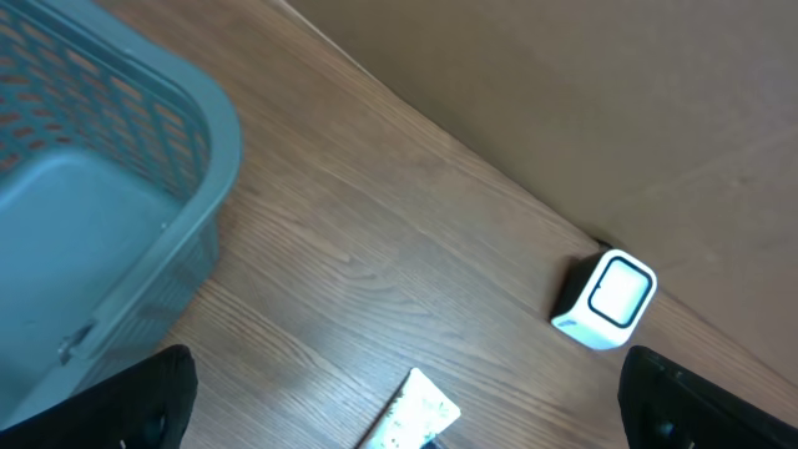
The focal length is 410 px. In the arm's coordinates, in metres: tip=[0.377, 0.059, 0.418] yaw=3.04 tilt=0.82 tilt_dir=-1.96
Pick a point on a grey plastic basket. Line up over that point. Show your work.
Grey plastic basket: pixel (120, 130)
Going straight down, the gripper lands at: (293, 359)
Gap right in the image ≈ -0.183 m
Gap up in the image ≈ 0.199 m
Image right, in the arm's axes = (cos(yaw), sin(yaw)) = (cos(3.04), sin(3.04)) = (-0.995, 0.101)
Image up, in the arm's axes = (-sin(yaw), cos(yaw)) = (-0.101, -0.995)
Move = gap right × image right + gap up × image up = -0.183 × (-0.995, 0.101) + 0.199 × (-0.101, -0.995) = (0.162, -0.216) m
New position = tip + move = (0.377, 0.059) + (0.162, -0.216) = (0.539, -0.157) m
Distance to move = √(0.162² + (-0.216)²) = 0.270 m
Already lined up (within 0.02 m)? 0.270 ≥ 0.02, so no
